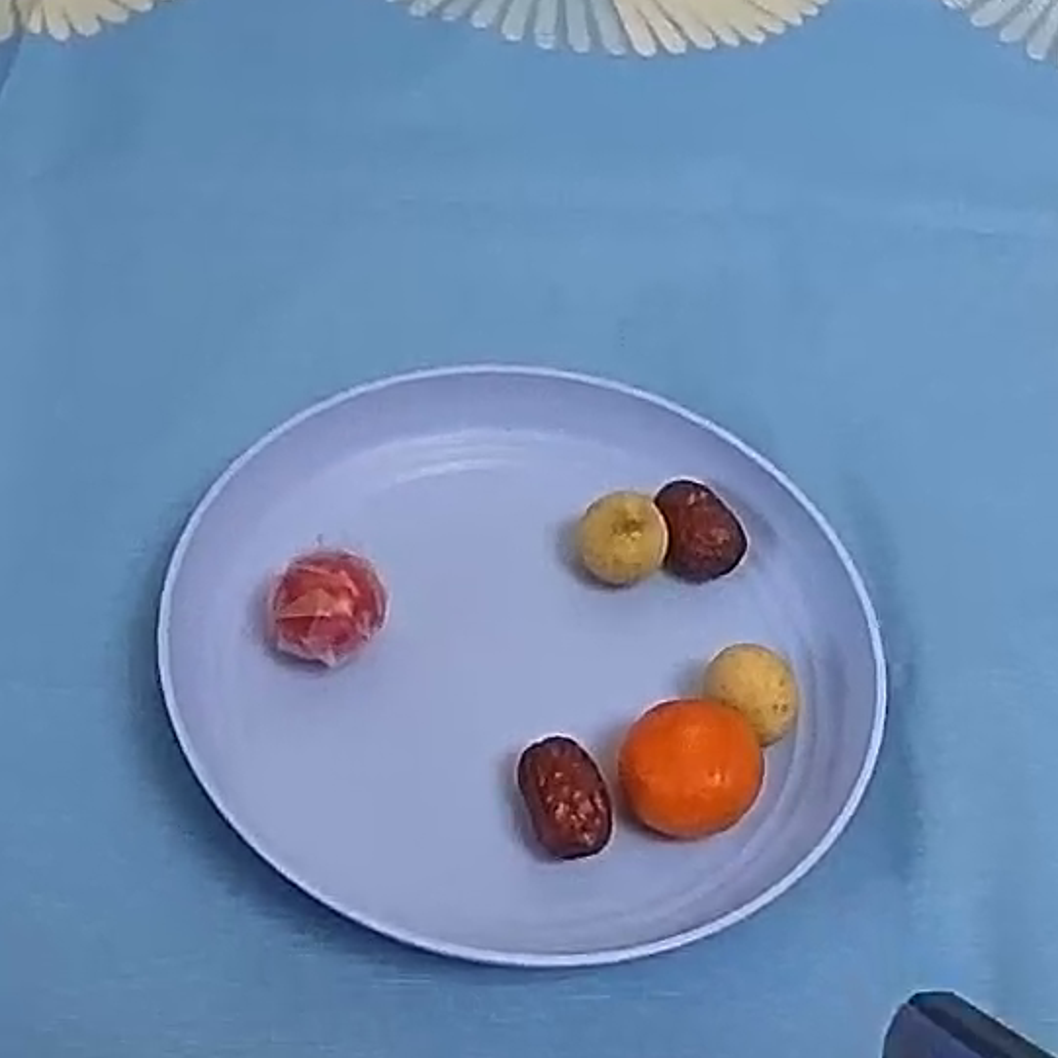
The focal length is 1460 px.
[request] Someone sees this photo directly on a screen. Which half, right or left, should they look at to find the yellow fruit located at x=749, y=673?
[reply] right
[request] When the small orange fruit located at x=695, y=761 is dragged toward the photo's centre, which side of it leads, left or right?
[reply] left
